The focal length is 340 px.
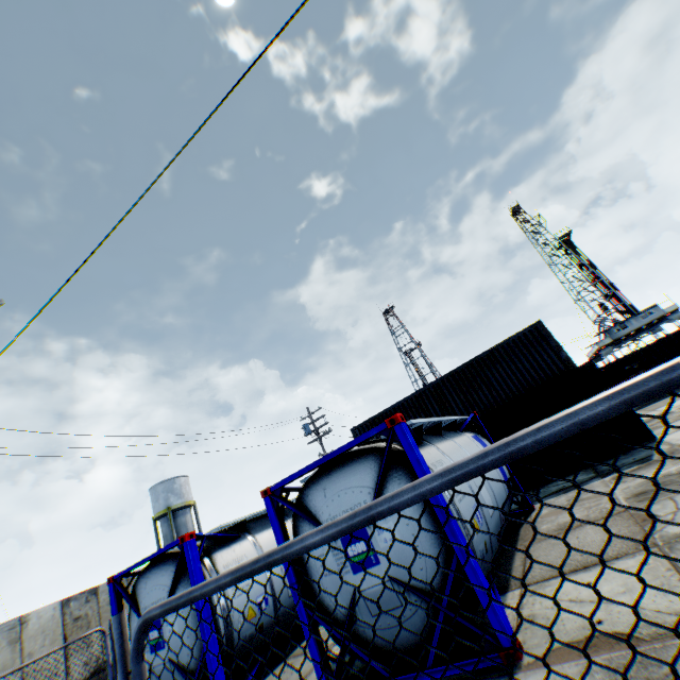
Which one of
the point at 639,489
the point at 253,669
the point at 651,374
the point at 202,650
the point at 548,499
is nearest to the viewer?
the point at 651,374

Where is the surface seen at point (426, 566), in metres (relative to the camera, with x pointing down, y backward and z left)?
(3.05, -4.57, -1.16)

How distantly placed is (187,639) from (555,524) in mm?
7914

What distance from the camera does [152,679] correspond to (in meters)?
6.66

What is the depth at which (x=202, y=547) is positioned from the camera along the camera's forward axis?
702 centimetres

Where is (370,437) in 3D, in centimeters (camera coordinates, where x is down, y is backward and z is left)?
(149, -523, -47)

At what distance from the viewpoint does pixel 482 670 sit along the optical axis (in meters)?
3.94

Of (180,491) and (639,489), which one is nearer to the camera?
(639,489)

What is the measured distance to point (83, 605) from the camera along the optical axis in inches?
543

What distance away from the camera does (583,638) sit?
3684 millimetres

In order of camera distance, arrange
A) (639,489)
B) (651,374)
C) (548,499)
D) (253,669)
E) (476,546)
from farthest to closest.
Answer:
1. (548,499)
2. (639,489)
3. (253,669)
4. (476,546)
5. (651,374)

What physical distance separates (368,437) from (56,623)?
16486 mm

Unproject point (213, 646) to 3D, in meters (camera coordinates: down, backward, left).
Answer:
(5.51, -6.11, 2.28)

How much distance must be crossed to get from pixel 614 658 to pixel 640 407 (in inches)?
902

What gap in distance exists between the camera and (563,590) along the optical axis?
479 centimetres

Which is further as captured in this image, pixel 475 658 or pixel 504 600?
pixel 504 600

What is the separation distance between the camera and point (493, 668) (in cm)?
388

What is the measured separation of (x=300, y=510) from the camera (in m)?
5.65

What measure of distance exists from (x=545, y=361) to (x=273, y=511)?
1565 cm

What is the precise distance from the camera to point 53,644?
41.3 feet

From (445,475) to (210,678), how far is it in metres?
7.71

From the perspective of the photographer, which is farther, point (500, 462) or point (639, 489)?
point (639, 489)

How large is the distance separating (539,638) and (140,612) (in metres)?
7.59
